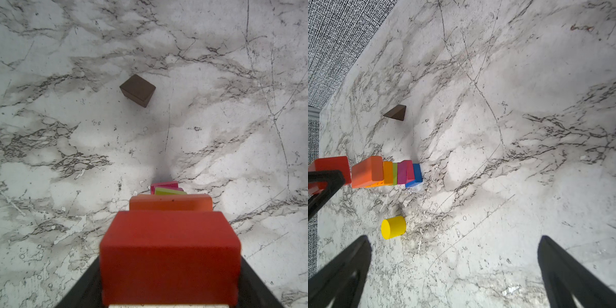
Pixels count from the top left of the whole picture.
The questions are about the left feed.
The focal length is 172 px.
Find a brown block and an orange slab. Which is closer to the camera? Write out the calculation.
Brown block: at (137, 90), depth ≈ 18.7 cm
Orange slab: at (171, 204), depth ≈ 12.4 cm
Compare the depths: 12.4 < 18.7
Closer: orange slab
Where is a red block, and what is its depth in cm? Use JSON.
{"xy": [170, 248], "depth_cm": 7.1}
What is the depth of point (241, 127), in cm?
21.7
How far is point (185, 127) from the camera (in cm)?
21.2
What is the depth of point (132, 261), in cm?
7.2
